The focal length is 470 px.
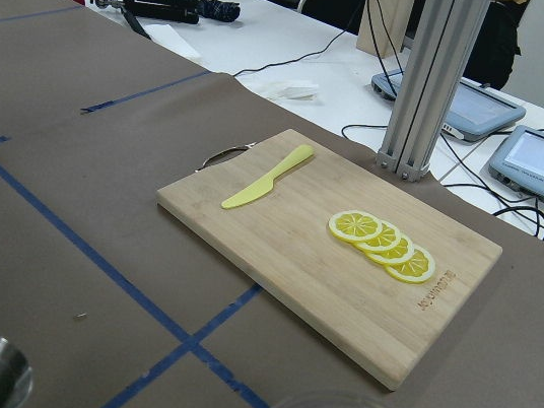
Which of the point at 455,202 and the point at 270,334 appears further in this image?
the point at 455,202

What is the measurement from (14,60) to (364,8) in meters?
0.86

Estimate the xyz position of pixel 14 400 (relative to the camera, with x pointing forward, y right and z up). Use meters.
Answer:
(0.361, -0.195, -0.149)

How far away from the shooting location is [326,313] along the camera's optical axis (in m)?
0.43

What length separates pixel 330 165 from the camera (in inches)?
24.49

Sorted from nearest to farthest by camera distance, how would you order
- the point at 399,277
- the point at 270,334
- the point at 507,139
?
the point at 270,334 < the point at 399,277 < the point at 507,139

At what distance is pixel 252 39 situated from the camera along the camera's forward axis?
4.180 ft

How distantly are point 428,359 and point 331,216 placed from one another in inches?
7.39

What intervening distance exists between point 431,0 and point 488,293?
12.90 inches

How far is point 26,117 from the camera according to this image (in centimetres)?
66.7

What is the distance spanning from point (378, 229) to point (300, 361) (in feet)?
0.57

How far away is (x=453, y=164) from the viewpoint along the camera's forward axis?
2.899ft

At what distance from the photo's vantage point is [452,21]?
51.1 cm

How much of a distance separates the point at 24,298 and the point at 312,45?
1061 mm

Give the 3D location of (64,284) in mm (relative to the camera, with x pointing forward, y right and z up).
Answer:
(450, -196, -76)

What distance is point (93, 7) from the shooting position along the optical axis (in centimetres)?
125.3

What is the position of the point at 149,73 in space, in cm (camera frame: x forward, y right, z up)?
(81.5, -21.0, 22.5)

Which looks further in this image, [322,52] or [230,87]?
[322,52]

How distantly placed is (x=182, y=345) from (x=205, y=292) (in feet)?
0.20

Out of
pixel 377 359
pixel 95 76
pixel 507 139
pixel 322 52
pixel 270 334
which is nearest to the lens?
pixel 377 359

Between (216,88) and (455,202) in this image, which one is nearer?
(455,202)

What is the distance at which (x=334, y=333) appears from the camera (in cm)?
41.9

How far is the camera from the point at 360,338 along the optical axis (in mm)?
415
